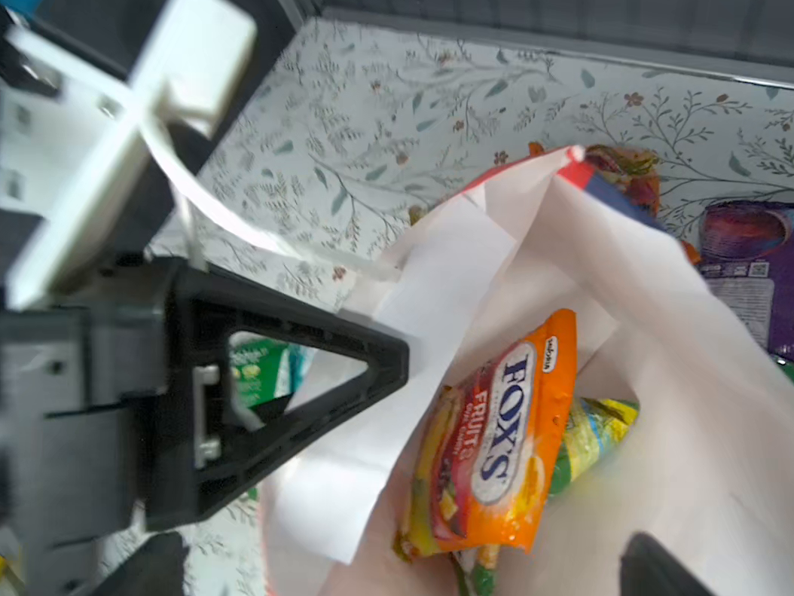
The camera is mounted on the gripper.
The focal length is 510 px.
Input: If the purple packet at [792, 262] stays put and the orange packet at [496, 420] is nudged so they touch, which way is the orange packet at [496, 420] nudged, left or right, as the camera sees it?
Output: Right.
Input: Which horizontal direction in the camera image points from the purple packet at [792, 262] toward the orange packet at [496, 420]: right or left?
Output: Left.
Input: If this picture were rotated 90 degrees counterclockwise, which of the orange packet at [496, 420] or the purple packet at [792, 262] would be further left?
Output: The purple packet.
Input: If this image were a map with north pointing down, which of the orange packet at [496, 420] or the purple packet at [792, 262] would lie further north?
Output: The orange packet.
